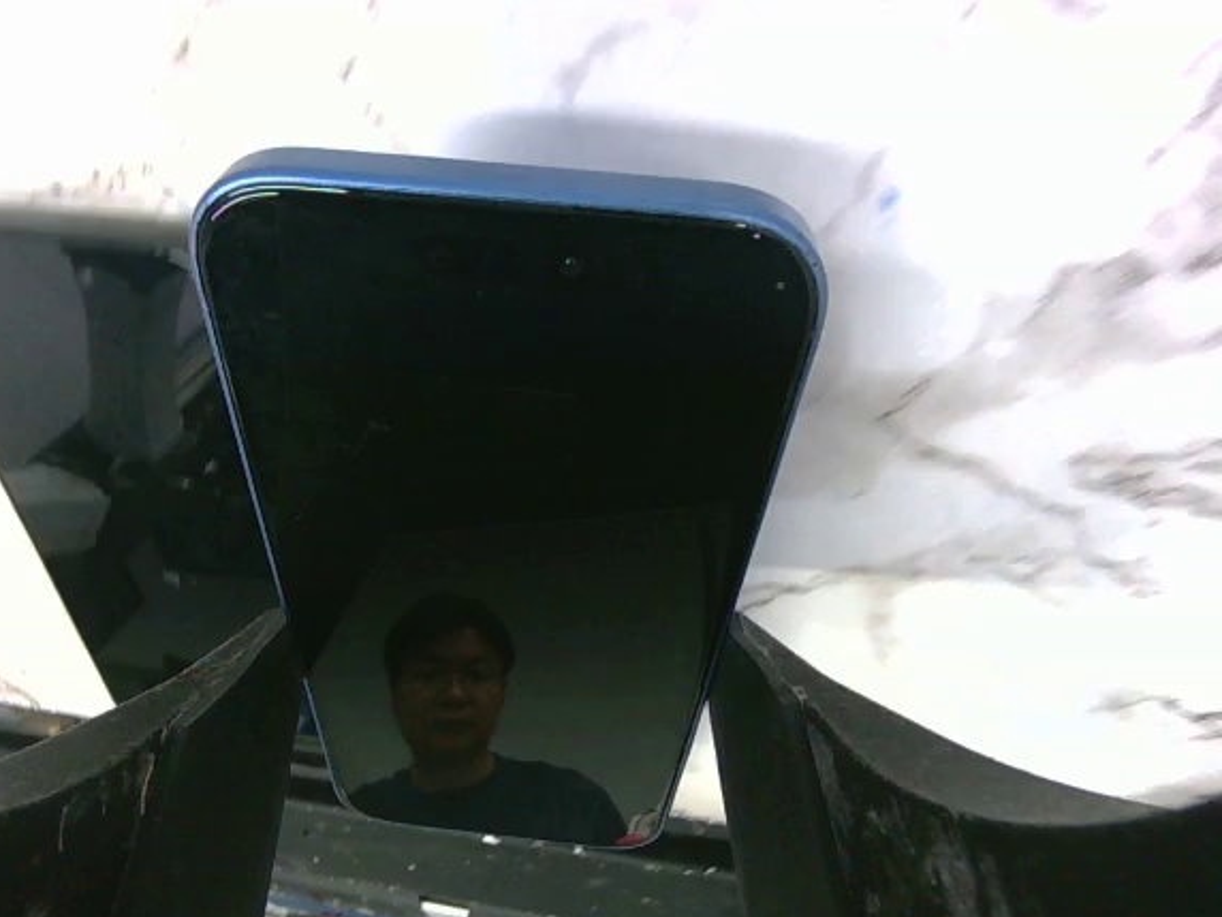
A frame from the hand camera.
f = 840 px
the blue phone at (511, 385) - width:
0.07 meters
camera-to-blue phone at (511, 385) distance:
0.10 meters
